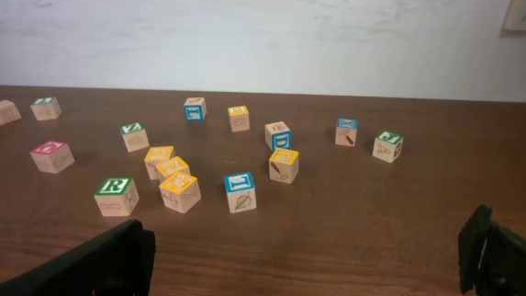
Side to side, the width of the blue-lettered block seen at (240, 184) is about 3 cm.
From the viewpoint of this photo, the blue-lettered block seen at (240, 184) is 33 cm away.
